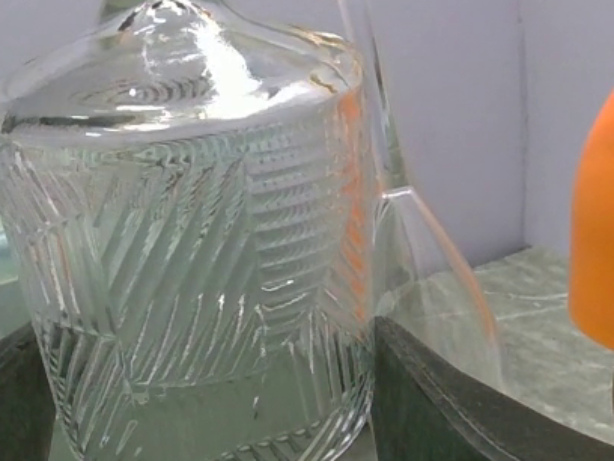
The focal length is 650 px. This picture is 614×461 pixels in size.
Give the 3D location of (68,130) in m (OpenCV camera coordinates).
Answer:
(-0.039, -0.016, 0.104)

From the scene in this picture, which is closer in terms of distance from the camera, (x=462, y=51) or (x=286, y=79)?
(x=286, y=79)

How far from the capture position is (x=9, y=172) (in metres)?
0.11

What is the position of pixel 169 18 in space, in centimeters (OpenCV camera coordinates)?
(-2.5, -3.8, 11.6)

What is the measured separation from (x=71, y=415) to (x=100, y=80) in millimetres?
61

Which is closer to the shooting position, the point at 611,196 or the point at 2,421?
the point at 2,421

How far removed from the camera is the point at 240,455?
4.45 inches

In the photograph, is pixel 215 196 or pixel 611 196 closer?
pixel 215 196

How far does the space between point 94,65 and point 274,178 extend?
0.04 meters

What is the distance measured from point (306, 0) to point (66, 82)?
522 mm

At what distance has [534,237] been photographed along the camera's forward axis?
761 mm

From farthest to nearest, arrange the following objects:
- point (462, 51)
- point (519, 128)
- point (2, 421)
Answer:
point (519, 128), point (462, 51), point (2, 421)

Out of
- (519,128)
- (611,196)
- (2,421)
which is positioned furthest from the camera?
(519,128)

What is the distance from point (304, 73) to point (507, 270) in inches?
24.39

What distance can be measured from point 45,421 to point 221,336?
0.04 meters

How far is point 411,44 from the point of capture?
65.3 centimetres

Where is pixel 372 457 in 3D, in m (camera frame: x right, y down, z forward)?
(0.045, 0.160, 0.462)

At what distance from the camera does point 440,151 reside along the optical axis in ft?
2.30

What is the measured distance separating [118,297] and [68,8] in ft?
1.59

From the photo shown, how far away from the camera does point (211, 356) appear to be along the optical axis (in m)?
0.11

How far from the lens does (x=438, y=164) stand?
2.311 feet

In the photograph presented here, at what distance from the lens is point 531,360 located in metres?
0.54

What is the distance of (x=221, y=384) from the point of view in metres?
0.11
